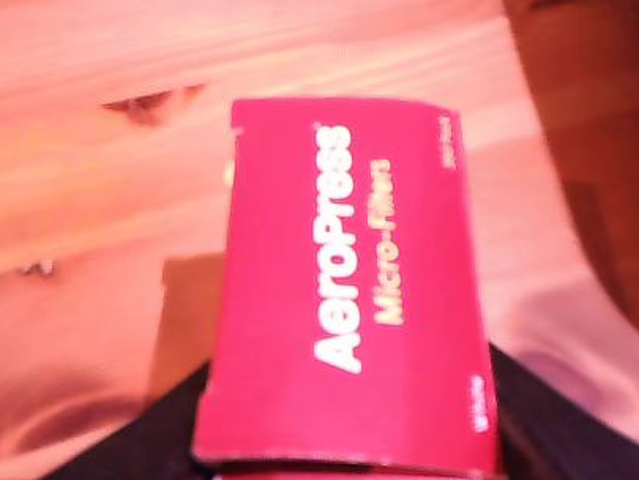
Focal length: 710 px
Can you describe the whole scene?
A bright pinkish-red box with white and yellowish lettering fills the middle of the view, with dark gripper parts at the lower left and right. Behind it is a light wooden surface with visible grain and knots, and a darker reddish-brown area shows at the right. The picture is somewhat blurry and has a warm, pinkish tint.
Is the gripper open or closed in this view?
The gripper looks partly open, with its dark jaws apart on either side of the box.
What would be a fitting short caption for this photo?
AeroPress Micro-Filters box above a wooden table
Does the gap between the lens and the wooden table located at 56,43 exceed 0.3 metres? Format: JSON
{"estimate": false}
